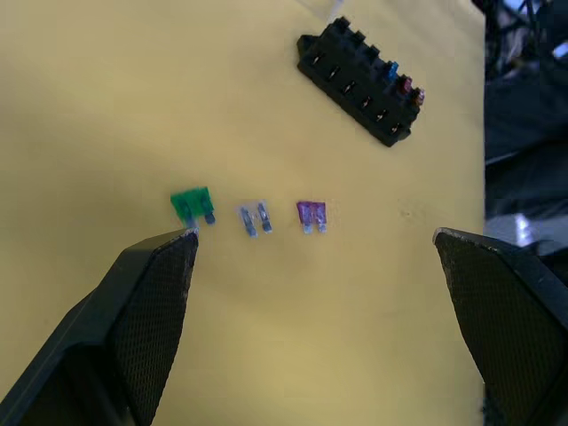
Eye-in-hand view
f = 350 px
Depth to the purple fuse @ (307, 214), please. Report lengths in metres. The purple fuse @ (307, 214) sits about 0.199m away.
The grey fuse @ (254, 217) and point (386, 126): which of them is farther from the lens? The farther one is point (386, 126).
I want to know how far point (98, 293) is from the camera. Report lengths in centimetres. Its depth is about 6.2cm.
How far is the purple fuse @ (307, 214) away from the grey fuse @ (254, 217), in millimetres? 32mm or so.
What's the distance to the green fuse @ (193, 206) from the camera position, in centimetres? It's 16.5cm away.
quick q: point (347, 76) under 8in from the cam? no
